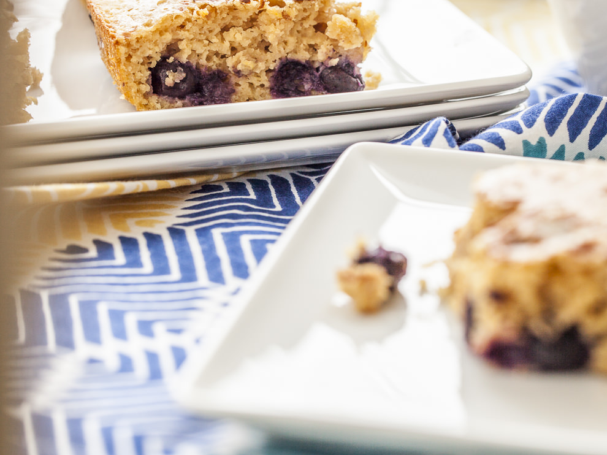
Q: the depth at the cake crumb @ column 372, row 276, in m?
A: Maybe 0.315 metres.
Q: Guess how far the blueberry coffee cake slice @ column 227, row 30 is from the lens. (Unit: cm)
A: Around 41.2 centimetres.
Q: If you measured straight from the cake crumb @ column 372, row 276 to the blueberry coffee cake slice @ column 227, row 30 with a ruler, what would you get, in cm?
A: Looks like 11.9 centimetres.
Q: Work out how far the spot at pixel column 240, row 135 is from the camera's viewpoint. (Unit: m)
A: It's about 0.382 metres away.
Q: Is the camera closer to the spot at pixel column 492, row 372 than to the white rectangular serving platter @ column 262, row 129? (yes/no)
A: Yes
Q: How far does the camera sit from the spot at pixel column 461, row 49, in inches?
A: About 16.9 inches.
